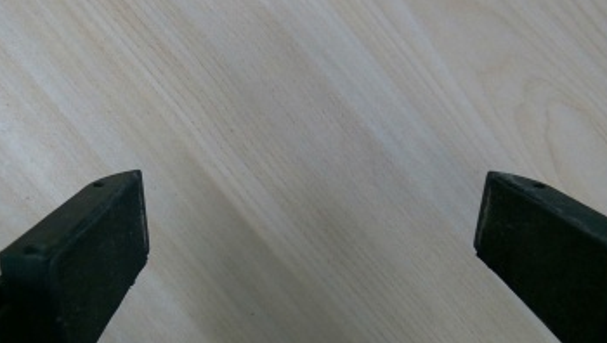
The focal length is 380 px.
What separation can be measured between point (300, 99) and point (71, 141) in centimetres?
8.1

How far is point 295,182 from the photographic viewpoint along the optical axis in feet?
0.450

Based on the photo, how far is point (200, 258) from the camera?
128 millimetres

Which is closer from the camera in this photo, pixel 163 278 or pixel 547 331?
pixel 163 278

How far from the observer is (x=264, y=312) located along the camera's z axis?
0.132 meters

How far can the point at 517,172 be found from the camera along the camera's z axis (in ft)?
0.515

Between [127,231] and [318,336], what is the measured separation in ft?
0.275

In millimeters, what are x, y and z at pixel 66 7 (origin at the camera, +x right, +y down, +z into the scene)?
(-83, -57, 125)

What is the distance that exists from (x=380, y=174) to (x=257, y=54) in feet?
0.210

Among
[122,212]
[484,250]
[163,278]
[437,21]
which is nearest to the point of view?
[122,212]

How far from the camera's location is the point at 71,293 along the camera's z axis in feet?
0.199

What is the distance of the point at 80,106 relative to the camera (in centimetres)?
12.3

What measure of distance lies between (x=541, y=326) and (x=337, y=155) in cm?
10.6

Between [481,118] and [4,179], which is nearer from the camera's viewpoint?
[4,179]

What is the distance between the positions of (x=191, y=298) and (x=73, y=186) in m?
0.055

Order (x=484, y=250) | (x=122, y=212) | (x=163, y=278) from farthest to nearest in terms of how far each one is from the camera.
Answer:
1. (x=163, y=278)
2. (x=484, y=250)
3. (x=122, y=212)

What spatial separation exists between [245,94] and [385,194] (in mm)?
64

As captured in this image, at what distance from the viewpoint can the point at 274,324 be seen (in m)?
0.132

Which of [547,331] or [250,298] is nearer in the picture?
[250,298]

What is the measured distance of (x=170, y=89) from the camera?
13.0 cm

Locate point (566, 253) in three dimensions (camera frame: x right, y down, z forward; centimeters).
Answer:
(4.8, 1.5, 7.3)

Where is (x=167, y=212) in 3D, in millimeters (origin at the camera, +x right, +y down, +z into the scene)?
(-47, 14, 127)

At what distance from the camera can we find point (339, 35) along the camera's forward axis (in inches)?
5.70
